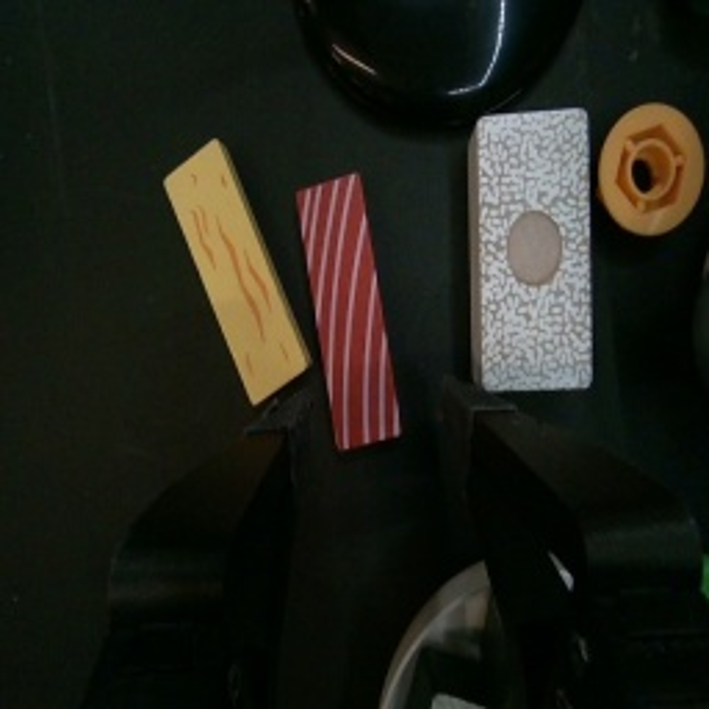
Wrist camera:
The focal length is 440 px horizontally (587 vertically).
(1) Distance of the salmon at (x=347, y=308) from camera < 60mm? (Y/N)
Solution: N
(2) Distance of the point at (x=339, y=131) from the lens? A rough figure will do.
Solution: 159mm
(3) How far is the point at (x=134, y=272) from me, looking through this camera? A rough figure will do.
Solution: 167mm
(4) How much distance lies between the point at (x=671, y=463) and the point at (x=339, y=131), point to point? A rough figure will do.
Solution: 147mm
